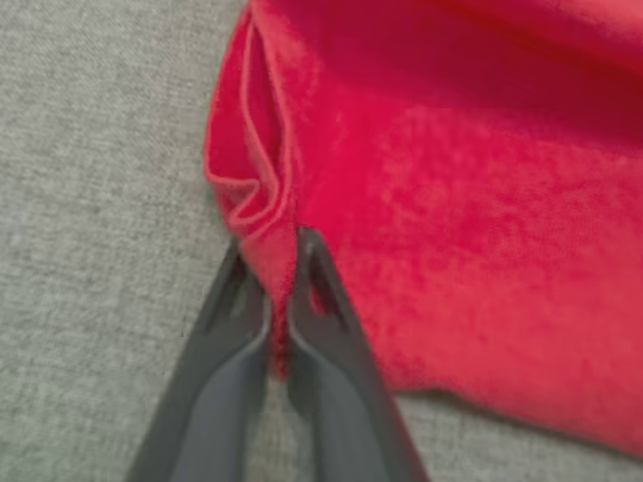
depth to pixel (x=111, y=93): 4.5 inches.
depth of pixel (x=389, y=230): 4.4 inches.
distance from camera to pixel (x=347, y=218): 4.3 inches.
